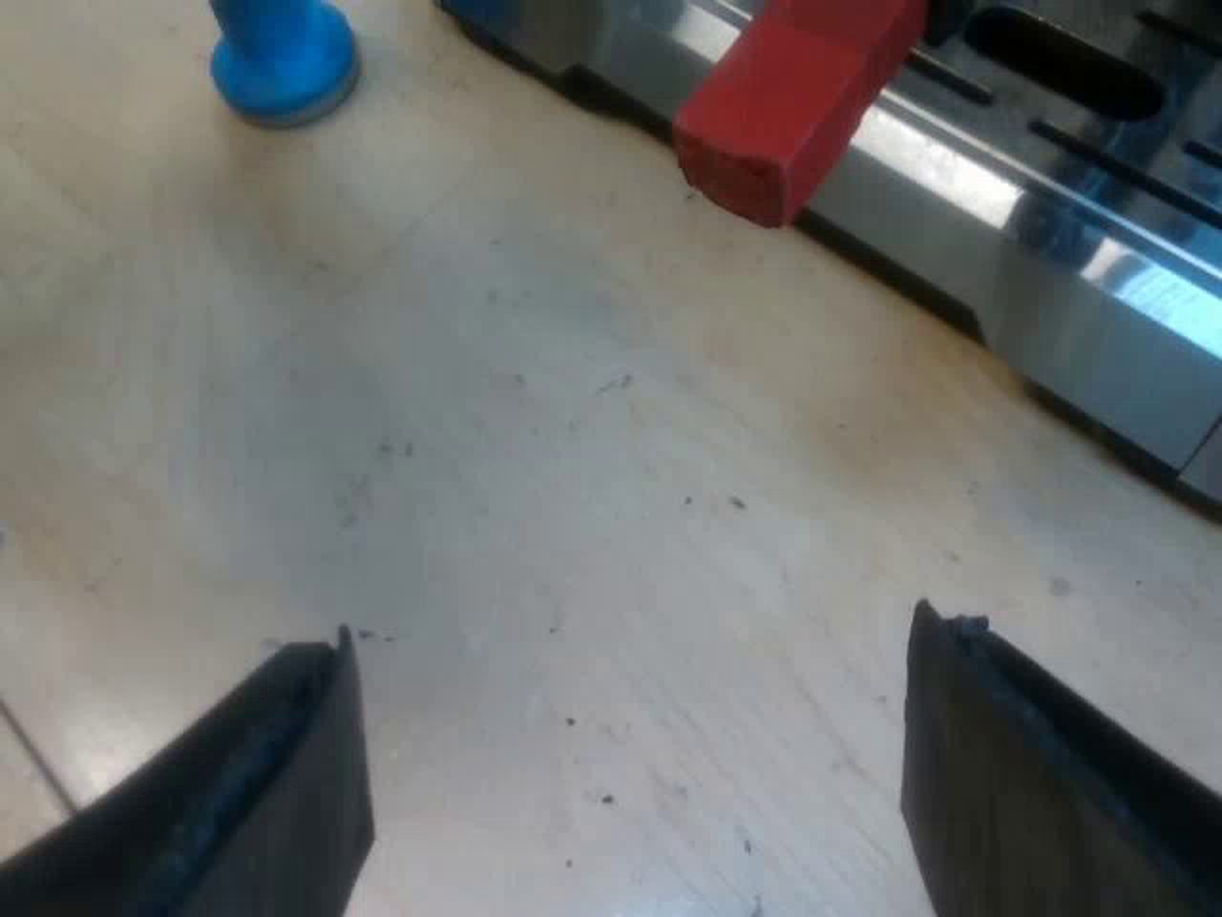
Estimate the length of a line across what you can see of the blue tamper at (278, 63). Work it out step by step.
Real span ≈ 5.1 cm
Opposite edges: (210, 63), (359, 63)
Span in the image = 359 - 210 = 149 px
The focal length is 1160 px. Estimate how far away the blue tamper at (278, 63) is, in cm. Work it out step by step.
Distance = focal length * real span / span in the image = 1160 * 5.1 / 149 = 39.7 cm
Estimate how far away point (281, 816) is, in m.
0.096
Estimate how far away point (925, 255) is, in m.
0.308
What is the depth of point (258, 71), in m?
0.396
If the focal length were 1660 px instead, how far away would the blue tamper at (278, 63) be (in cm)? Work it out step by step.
Distance = focal length * real span / span in the image = 1660 * 5.1 / 149 = 56.8 cm
